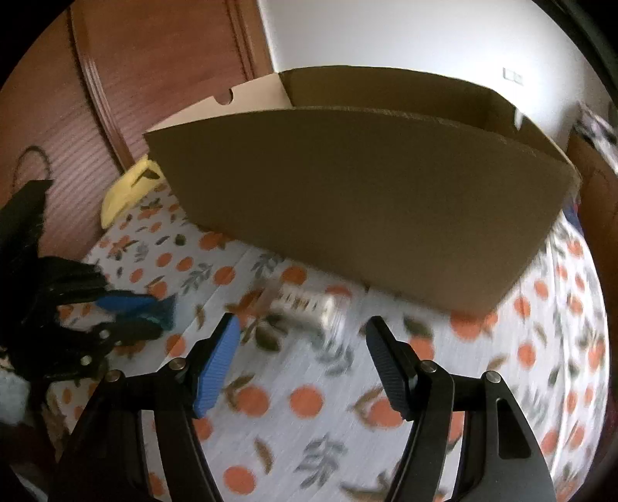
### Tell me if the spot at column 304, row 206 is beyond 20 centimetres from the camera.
no

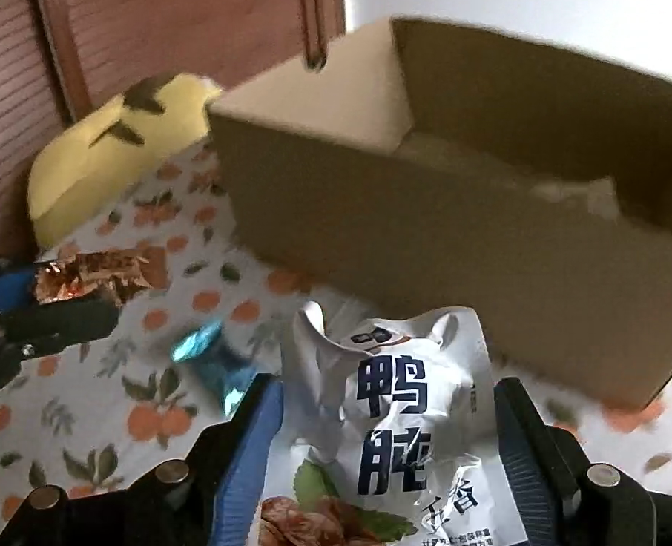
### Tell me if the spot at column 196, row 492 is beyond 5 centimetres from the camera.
yes

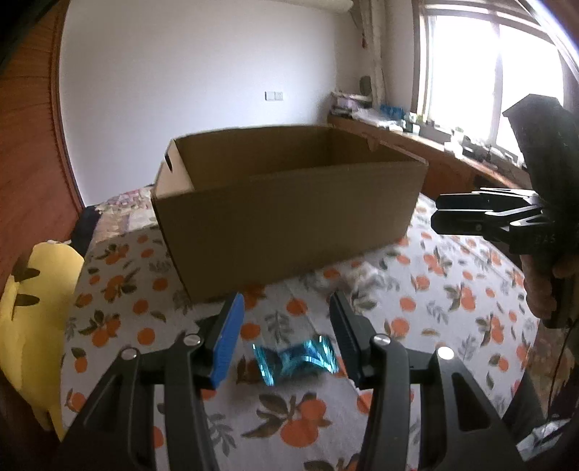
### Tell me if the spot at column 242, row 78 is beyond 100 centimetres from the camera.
yes

